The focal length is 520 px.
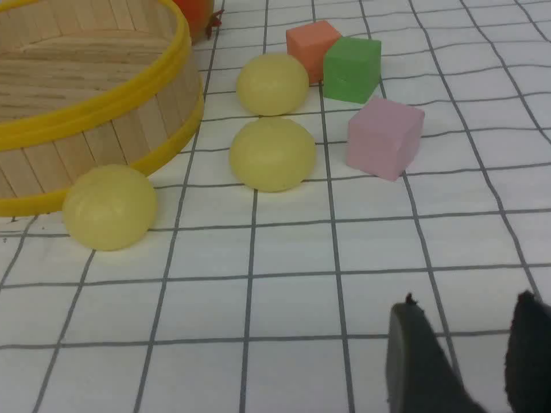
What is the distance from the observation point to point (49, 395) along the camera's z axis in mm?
248

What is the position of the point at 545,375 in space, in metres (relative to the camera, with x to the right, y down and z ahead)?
(0.054, 0.034, 0.106)

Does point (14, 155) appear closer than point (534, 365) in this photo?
No

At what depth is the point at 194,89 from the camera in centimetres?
39.4

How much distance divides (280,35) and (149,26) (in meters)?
0.13

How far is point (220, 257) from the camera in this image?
0.30 meters

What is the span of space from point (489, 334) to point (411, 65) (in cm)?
25.9

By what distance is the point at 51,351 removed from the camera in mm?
266

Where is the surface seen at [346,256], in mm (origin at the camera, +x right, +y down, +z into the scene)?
(40, 28, 292)

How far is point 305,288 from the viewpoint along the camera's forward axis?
0.28 meters

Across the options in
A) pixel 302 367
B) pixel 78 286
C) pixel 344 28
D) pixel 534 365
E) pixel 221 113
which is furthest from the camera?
pixel 344 28

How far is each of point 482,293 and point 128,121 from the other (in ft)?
0.76

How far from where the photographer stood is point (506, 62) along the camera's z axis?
0.42 metres

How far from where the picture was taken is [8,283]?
0.30m

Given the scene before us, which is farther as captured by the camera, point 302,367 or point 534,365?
point 302,367

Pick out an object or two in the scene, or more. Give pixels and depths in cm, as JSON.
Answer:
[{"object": "yellow buns", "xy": [272, 154], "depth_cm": 32.1}]

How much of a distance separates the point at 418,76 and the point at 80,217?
0.28 m

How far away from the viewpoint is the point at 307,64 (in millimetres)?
418
